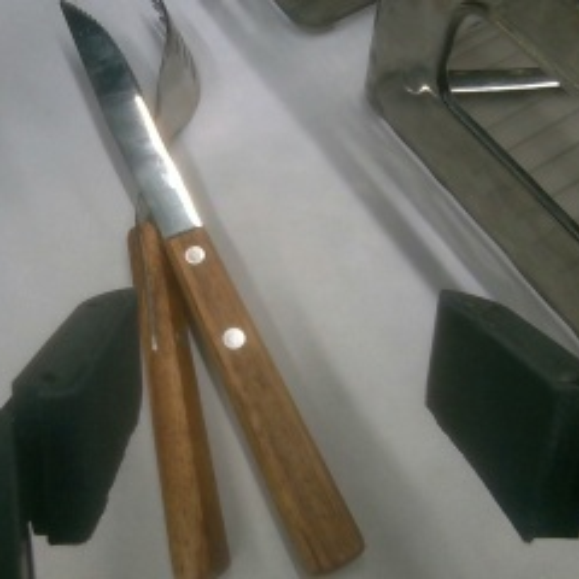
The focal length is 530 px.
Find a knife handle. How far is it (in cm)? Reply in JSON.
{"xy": [319, 522], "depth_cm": 12.6}
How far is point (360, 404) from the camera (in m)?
0.15
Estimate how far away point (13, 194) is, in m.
0.18
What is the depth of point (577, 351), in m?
0.14
